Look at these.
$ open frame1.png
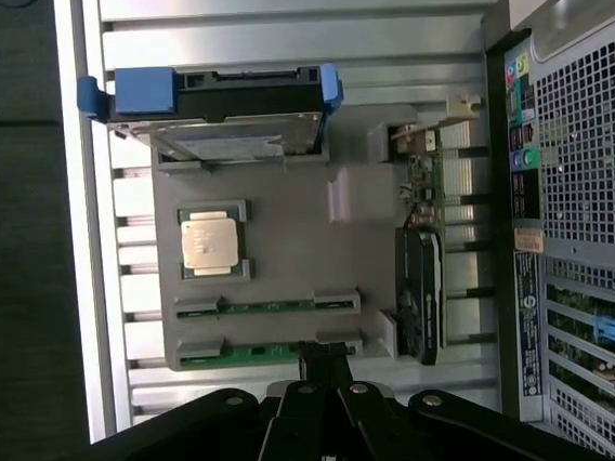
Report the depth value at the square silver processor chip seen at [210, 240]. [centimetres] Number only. 33.2
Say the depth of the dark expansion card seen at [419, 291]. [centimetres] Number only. 28.5
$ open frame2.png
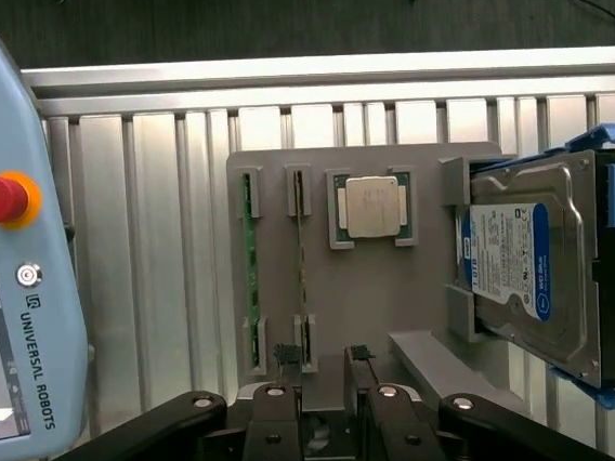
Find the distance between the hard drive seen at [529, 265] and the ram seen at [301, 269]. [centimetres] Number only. 15.1
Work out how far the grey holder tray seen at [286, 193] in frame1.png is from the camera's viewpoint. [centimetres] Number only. 34.6
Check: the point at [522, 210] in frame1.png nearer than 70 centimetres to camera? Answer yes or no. Yes
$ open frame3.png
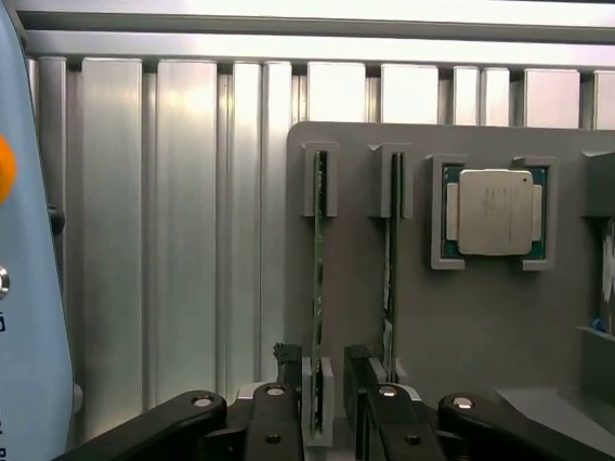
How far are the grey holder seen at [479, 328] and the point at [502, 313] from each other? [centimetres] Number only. 1.5
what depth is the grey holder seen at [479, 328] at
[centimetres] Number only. 22.8
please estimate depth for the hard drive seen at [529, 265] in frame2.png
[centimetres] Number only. 22.2
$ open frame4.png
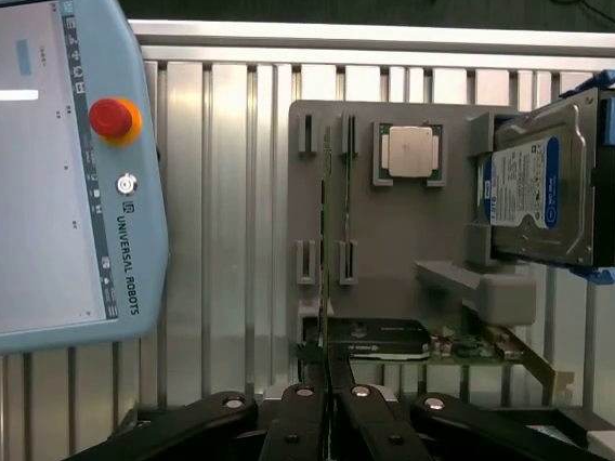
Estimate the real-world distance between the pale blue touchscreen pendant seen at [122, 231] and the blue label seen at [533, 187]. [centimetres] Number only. 30.7
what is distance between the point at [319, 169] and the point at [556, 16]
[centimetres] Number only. 129.7
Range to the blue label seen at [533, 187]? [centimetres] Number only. 29.1
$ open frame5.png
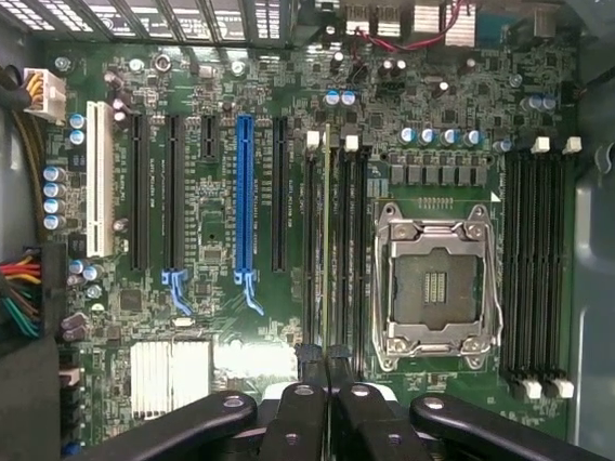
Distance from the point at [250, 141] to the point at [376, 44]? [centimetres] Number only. 9.4
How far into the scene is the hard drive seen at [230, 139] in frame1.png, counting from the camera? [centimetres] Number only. 24.1
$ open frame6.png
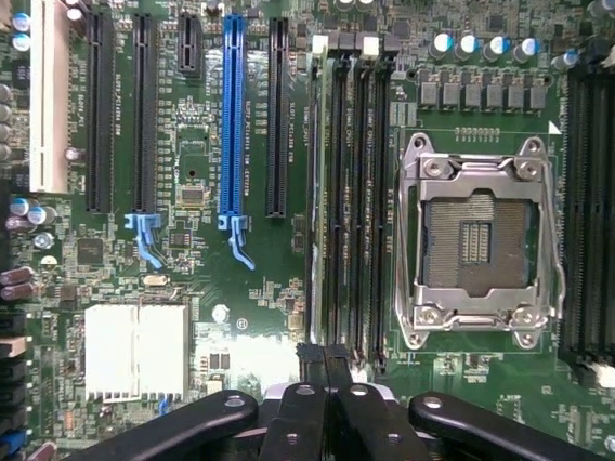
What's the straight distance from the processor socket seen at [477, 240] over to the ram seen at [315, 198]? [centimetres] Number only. 8.0
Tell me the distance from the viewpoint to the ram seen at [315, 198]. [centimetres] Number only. 20.1
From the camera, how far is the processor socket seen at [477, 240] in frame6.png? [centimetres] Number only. 20.3
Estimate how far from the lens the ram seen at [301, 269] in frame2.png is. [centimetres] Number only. 31.3
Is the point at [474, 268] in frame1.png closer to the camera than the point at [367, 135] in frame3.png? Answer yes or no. No
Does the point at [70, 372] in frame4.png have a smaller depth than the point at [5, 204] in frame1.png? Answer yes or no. Yes
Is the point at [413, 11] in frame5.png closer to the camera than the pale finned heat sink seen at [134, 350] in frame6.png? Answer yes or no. No
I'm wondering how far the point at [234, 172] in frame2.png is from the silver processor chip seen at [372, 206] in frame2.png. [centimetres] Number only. 10.4
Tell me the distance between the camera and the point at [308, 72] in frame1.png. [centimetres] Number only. 19.8
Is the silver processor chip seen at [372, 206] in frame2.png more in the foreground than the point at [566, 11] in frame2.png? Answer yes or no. Yes
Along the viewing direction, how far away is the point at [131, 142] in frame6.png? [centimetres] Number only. 19.7
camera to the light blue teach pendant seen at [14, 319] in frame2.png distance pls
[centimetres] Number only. 27.8
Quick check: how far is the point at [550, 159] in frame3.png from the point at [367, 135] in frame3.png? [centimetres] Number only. 9.3
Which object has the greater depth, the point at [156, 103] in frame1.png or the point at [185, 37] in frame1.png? point at [185, 37] in frame1.png
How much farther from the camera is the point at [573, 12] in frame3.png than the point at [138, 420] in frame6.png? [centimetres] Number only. 3.1
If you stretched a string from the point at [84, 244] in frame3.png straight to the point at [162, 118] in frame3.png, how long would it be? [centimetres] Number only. 7.9
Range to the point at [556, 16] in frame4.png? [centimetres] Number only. 126.4
